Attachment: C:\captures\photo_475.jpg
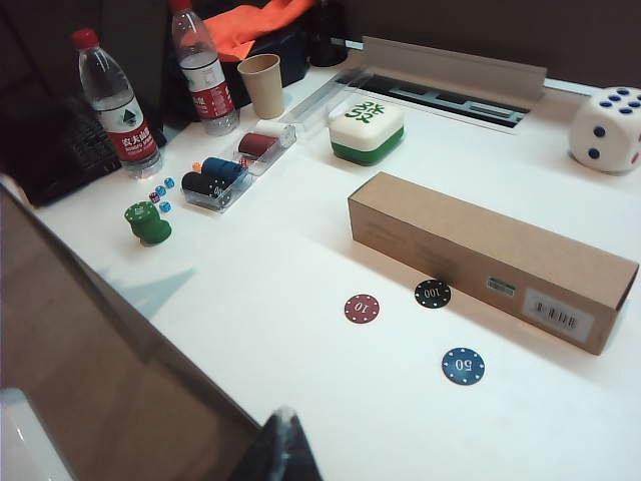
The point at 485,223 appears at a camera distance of 472 mm.
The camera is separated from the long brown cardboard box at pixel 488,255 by 441 mm.
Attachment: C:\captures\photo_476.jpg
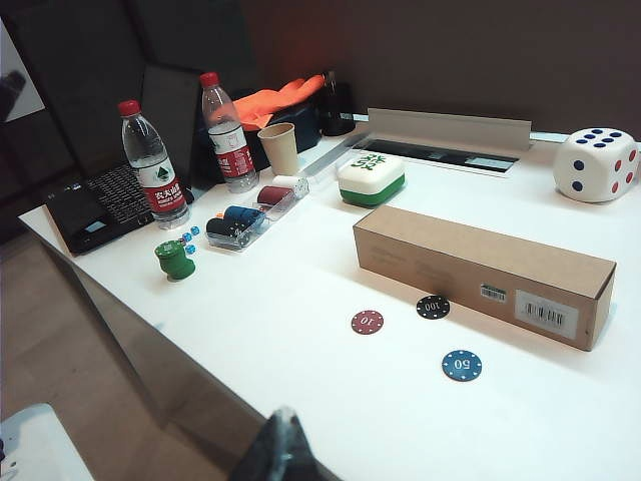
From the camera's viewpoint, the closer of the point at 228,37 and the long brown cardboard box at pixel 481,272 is the long brown cardboard box at pixel 481,272.
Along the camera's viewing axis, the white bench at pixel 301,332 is 547 mm out.
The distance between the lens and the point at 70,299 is 2056 mm.
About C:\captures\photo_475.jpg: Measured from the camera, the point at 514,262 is 430 mm away.
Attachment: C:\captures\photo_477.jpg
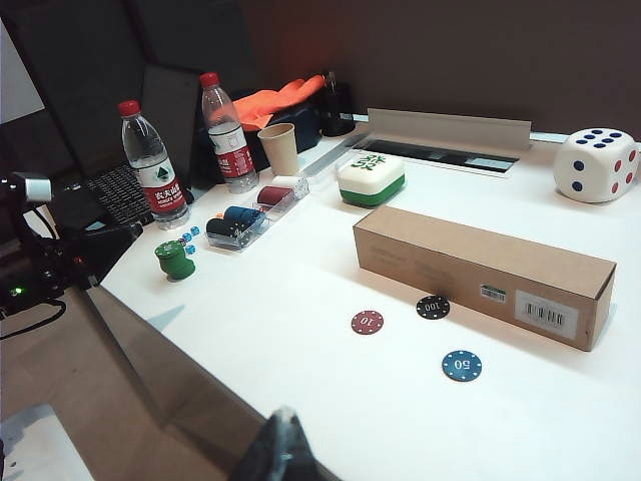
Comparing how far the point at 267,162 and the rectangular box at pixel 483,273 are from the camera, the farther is the point at 267,162.
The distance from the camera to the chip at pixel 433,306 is 539 mm.
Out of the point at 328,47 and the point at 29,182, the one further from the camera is the point at 328,47.
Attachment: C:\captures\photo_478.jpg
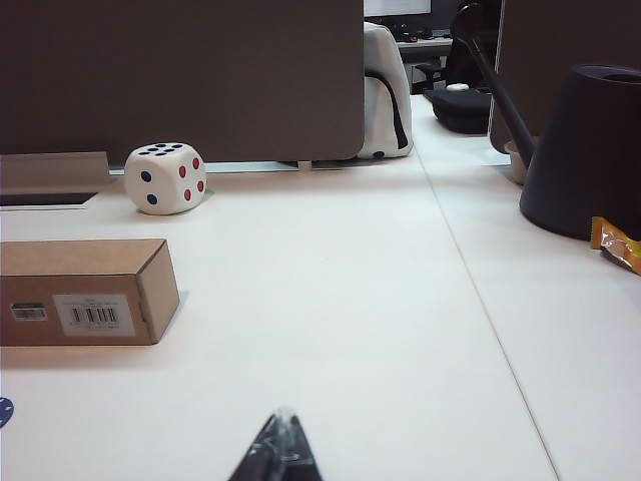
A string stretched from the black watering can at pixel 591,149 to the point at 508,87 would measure 240 mm.
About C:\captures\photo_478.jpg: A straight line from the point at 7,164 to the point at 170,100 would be 295 mm long.
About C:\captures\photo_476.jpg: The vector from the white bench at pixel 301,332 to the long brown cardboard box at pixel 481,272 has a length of 218 mm.
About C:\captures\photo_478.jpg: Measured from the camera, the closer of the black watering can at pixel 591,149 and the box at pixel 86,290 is the box.
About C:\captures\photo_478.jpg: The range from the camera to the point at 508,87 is 676 mm.
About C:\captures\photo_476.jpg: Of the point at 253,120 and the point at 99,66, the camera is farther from the point at 99,66.
